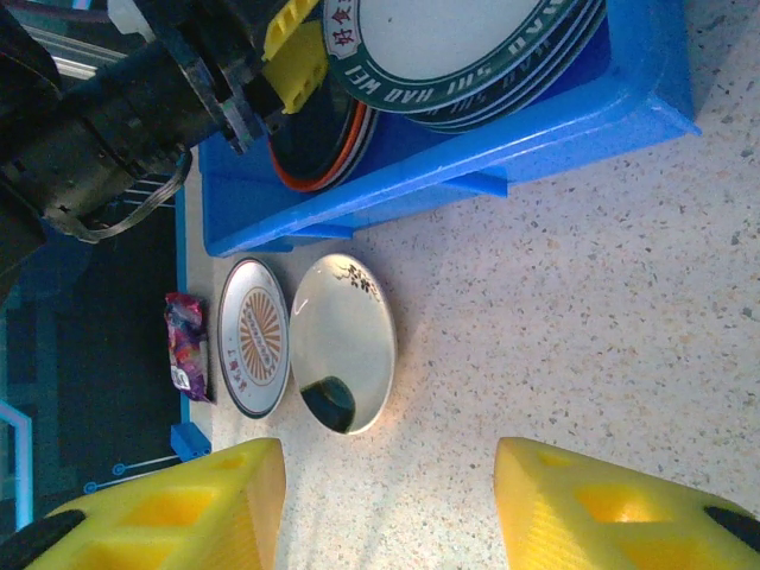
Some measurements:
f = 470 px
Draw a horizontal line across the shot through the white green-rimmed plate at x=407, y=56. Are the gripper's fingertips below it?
yes
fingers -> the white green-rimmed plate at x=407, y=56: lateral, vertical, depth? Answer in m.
0.012 right, 0.075 up, 0.223 forward
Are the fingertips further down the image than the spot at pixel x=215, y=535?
no
